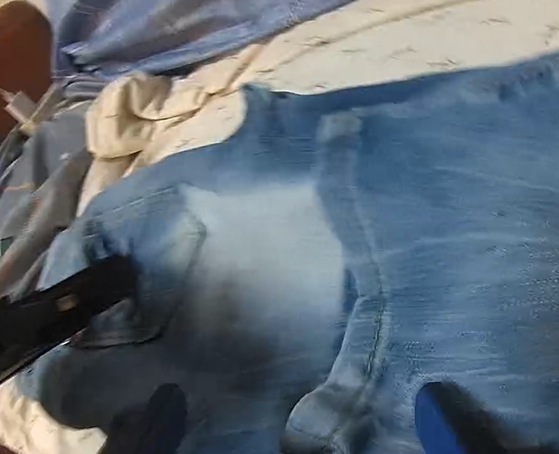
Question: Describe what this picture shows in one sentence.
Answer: A pair of faded blue jeans lies spread over a cream patterned sheet, with other cloth behind it and dark gripper parts reaching in from the edges.

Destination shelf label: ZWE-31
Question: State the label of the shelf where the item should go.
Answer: ZWE-31

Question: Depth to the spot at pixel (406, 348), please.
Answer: It's about 121 mm away.

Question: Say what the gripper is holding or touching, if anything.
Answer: The gripper doesn't appear to be holding anything, though its dark parts are over or close to the blue denim.

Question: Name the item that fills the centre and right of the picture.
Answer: Blue denim jeans

